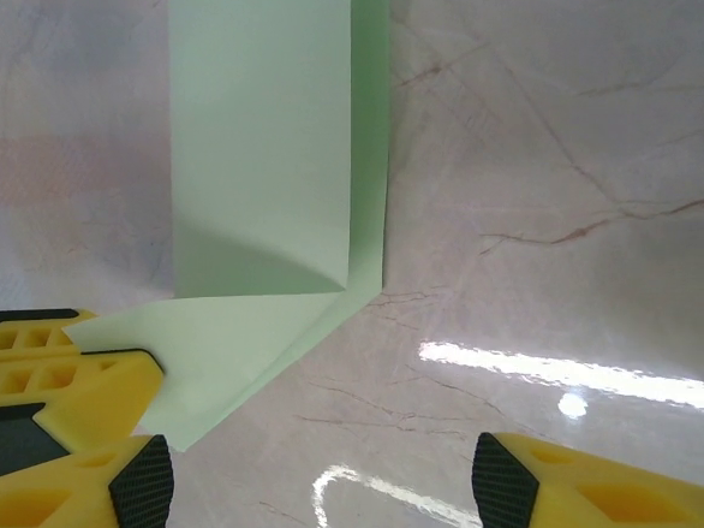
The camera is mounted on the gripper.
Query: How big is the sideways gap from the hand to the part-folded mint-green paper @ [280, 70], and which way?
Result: Close to 1.3 centimeters to the left.
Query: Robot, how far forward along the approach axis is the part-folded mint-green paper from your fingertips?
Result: Approx. 9.8 centimeters.
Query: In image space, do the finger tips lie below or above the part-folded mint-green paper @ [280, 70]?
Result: In the photo, the finger tips are below the part-folded mint-green paper @ [280, 70].
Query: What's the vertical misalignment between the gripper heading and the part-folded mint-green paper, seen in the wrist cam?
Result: It's 6.6 centimeters up.
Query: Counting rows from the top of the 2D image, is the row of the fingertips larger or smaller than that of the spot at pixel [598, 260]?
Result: The row number is larger for the fingertips.
